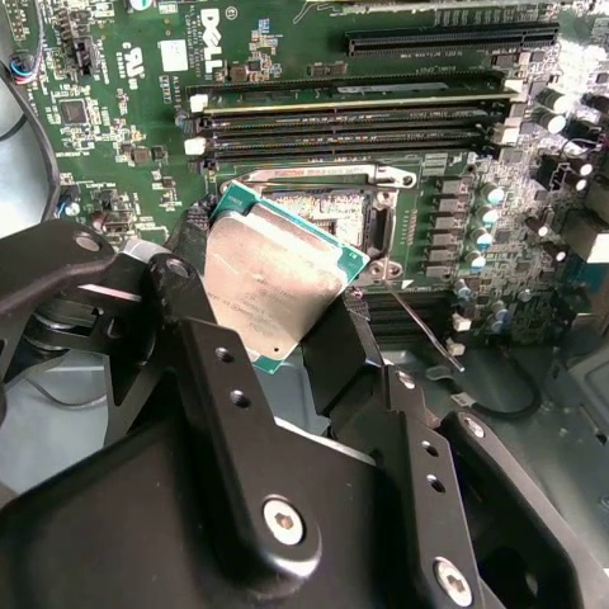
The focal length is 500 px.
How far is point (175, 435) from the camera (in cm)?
7.6
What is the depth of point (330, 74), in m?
0.23
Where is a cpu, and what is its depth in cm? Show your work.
Pixel: (265, 287)
Opposite edges: (209, 218), (318, 315)
Size in pixels = √((318 − 209)² + (315 − 218)²) = 146 px
Real size ≈ 4.3 cm
Depth = focal length × real size ÷ size in pixels = 500 × 4.3 ÷ 146 = 14.7 cm
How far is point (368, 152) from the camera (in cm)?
25.5
